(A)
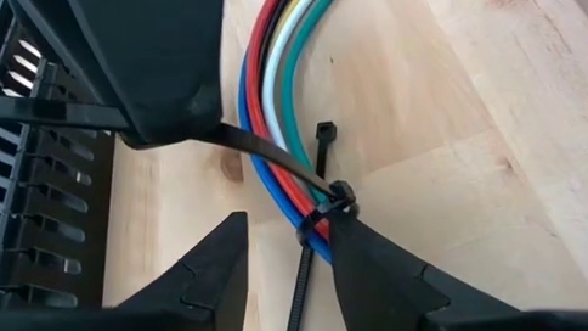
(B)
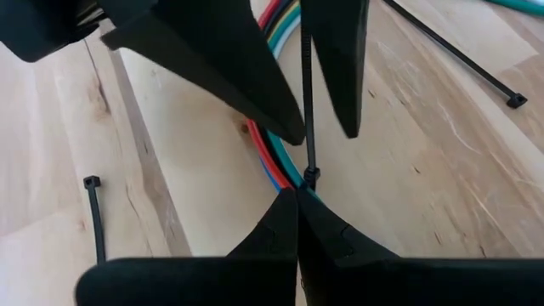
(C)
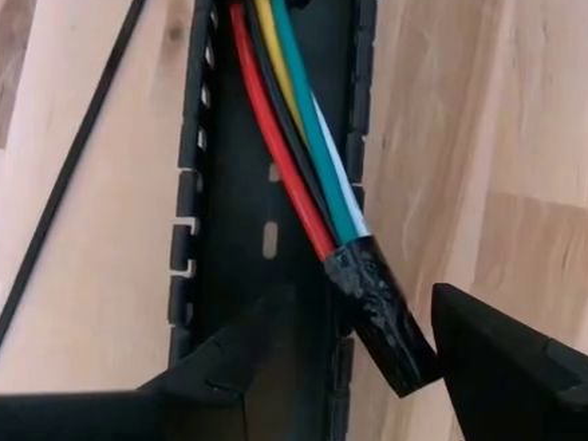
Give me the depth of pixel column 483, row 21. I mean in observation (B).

I'd say 16.8 cm.

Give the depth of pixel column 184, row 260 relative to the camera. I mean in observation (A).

Around 7.2 cm.

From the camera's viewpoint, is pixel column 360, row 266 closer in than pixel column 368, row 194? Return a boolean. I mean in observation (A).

True

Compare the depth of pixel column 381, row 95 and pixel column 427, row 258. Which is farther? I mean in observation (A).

Pixel column 381, row 95 is the farther one.

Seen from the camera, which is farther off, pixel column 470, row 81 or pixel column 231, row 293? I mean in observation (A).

Pixel column 470, row 81 sits farther back.

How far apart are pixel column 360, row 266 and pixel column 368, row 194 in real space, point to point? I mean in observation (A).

Straight line: 5.0 cm.

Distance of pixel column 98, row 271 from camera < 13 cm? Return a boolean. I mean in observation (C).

False

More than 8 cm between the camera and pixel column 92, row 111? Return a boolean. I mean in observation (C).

True

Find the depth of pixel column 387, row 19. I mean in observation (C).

It's roughly 16.9 cm from the lens.

